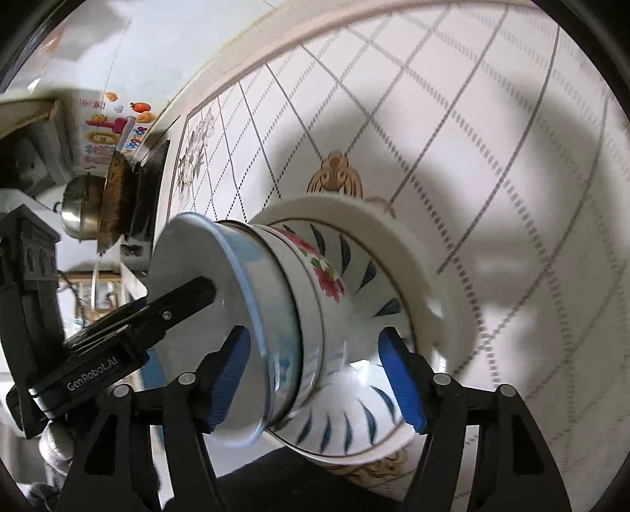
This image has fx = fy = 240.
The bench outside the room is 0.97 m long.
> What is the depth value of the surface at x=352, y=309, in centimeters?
15.4
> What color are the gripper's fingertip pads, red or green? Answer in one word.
Blue
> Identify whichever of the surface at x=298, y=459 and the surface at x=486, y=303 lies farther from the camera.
surface at x=298, y=459
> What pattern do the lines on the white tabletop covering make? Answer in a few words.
A crisscross diamond grid
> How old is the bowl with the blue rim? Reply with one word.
Unknown
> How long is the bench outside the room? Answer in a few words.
0.97 m
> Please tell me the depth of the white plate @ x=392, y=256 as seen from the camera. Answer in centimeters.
12.1
